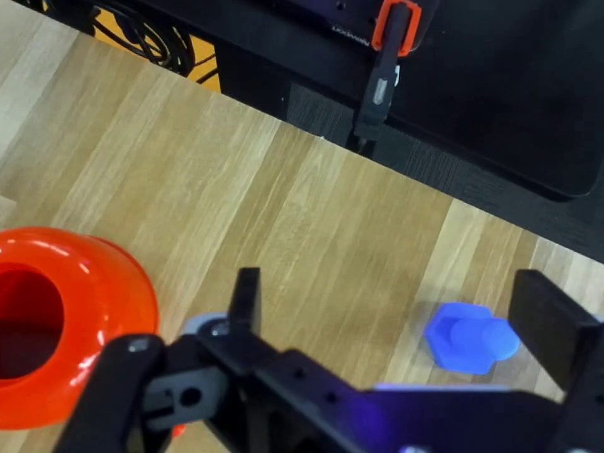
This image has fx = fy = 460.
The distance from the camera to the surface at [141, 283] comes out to 11 inches.
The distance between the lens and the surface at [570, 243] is 47 inches.
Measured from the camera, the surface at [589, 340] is 4 inches away.
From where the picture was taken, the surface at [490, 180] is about 47 inches away.
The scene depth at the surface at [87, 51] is 13 inches.
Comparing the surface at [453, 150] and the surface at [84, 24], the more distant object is the surface at [84, 24].
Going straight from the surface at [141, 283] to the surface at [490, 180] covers 43 inches.
